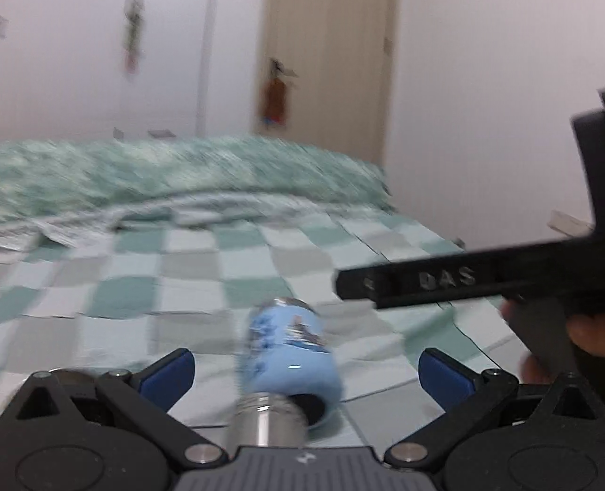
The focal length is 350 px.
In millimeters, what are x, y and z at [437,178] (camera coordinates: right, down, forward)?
(742, -379, 1824)

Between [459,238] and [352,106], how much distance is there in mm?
1006

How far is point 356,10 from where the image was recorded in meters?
1.79

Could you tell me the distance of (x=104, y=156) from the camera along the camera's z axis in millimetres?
749

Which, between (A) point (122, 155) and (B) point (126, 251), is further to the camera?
(A) point (122, 155)

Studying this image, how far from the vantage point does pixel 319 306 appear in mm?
465

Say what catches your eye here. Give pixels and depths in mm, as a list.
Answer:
- checked bedspread (120, 289): 442 mm
- cup (288, 365): 257 mm

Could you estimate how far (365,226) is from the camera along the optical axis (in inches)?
30.63

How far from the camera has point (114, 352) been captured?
1.058 feet

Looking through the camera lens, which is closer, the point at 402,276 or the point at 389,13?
the point at 402,276

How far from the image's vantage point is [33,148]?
0.76 metres

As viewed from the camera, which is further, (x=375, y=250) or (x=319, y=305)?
(x=375, y=250)

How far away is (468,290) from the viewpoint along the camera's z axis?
123 millimetres

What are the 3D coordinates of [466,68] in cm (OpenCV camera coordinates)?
(83.2, -92.6, 151.0)

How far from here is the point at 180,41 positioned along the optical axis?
1529 mm

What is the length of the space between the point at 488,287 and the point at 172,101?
1858 mm

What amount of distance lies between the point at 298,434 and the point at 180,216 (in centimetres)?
56.4

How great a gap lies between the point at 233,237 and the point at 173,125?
1.31m
